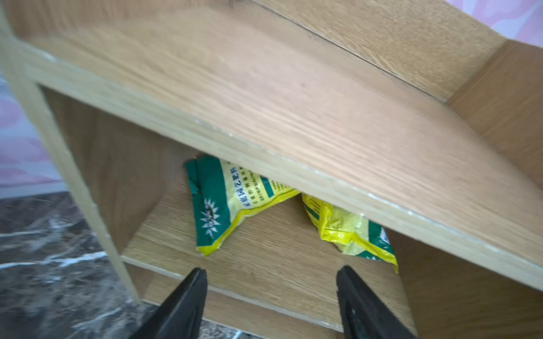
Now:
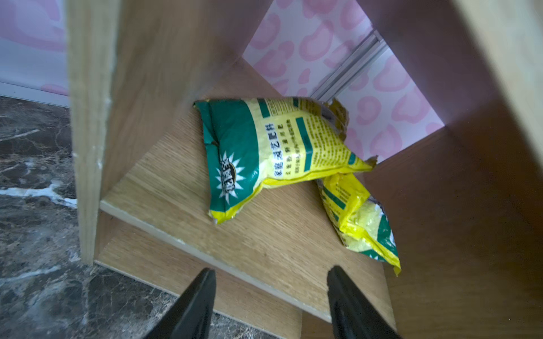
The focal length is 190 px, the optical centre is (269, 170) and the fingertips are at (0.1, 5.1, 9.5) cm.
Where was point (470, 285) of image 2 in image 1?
[476, 270]
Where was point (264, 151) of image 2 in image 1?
[229, 191]
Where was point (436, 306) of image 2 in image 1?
[448, 299]
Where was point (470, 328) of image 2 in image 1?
[481, 317]
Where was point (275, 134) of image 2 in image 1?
[237, 175]
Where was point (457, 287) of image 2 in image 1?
[465, 274]
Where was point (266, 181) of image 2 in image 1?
[243, 212]
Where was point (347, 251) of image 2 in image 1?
[345, 257]
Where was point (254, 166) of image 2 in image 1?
[225, 204]
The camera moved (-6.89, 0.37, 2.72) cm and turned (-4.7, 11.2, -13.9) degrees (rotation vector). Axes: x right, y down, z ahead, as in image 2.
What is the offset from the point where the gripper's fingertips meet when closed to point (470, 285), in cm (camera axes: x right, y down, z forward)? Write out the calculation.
Match in image 1: (476, 270)
Lens distortion: small
Without the rotation = (476, 270) rotated by (4.7, -11.2, 13.9) degrees = (381, 272)
Shift in x = 381 - 470 = -89 px
Pixels from centre = 381 - 269 = 112 px
Depth = (focal length × move right - pixels from centre × move ahead) / shift = (190 × (-6.89) - 112 × 2.72) / (-89) = (-1309.1 - 304.64) / (-89) = -1613.74 / (-89) = 18.1 cm
Right of the camera ≈ 19.2 cm
Down from the camera ≈ 10.2 cm
Offset = (right, down, depth) - fingertips = (19.2, 10.2, 18.1) - (0.1, 5.1, 9.5) = (19.1, 5.1, 8.6) cm
If I closed now, would that point be between the fingertips? no
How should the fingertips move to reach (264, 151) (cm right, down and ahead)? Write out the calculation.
Match in image 1: (229, 191)
Lens distortion: small
Without the rotation = (229, 191) rotated by (4.7, -11.2, 13.9) degrees = (186, 161)
Shift in x = 186 - 264 = -78 px
Pixels from centre = 186 - 269 = -83 px
Depth = (focal length × move right - pixels from centre × move ahead) / shift = (190 × (-6.89) - (-83) × 2.72) / (-78) = (-1309.1 - (-225.76)) / (-78) = -1083.34 / (-78) = 13.9 cm
Right of the camera = (x - centre x) × depth / focal length = (264 - 269) × 13.9 / 190 = -0.4 cm
Down from the camera = (y - centre y) × depth / focal length = (151 - 170) × 13.9 / 190 = -1.4 cm
Offset = (right, down, depth) - fingertips = (-0.4, -1.4, 13.9) - (0.1, 5.1, 9.5) = (-0.5, -6.5, 4.4) cm
If I closed now, would that point be between the fingertips? no
